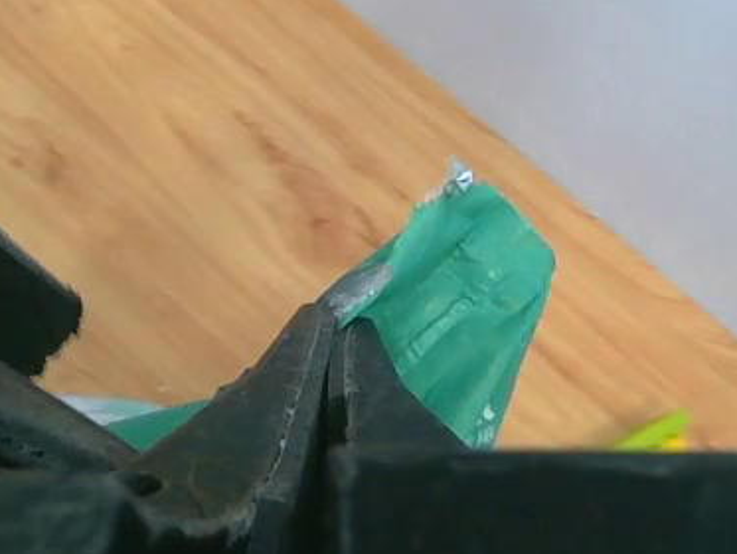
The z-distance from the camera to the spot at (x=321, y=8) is 596 millimeters.
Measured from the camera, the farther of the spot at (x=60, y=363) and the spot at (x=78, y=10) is the spot at (x=78, y=10).
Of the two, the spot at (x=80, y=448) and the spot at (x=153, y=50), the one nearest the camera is the spot at (x=80, y=448).
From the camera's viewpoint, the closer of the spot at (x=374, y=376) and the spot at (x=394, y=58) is the spot at (x=374, y=376).
